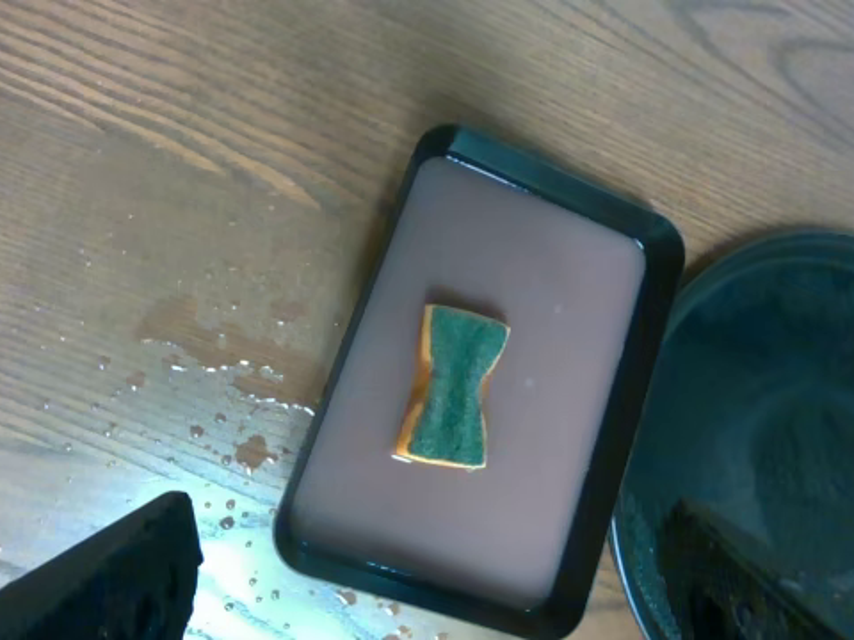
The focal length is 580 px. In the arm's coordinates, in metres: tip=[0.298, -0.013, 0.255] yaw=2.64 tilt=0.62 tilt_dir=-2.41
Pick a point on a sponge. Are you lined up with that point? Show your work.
Sponge: at (463, 336)
Going straight down, the gripper lands at: (326, 426)
Gap right in the picture: about 0.078 m
Gap up in the picture: about 0.055 m
Picture right, in the arm's axes = (cos(yaw), sin(yaw)) = (cos(2.64), sin(2.64)) = (-0.877, 0.481)
Picture up, in the arm's axes = (-sin(yaw), cos(yaw)) = (-0.481, -0.877)
Move = gap right * picture right + gap up * picture up = 0.078 * (-0.877, 0.481) + 0.055 * (-0.481, -0.877) = (-0.095, -0.011) m
Goal = tip + move = (0.298, -0.013) + (-0.095, -0.011) = (0.203, -0.024) m
Length of the move = sqrt((-0.095)^2 + (-0.011)^2) = 0.096 m
Lined up (within 0.02 m)? 0.096 >= 0.02, so no
